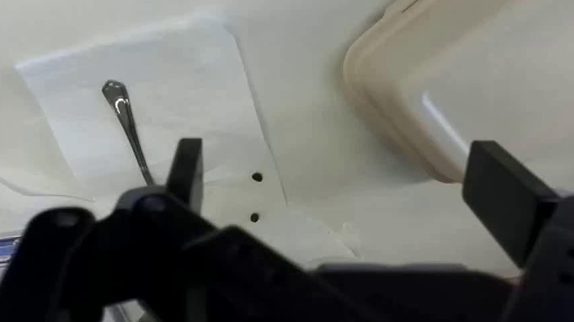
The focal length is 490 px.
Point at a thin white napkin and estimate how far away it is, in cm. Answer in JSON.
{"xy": [176, 61], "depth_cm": 39.5}
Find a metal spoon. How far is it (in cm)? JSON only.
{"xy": [113, 90], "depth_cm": 40.9}
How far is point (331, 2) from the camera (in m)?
0.368
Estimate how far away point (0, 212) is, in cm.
48.4
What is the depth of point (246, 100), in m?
0.410
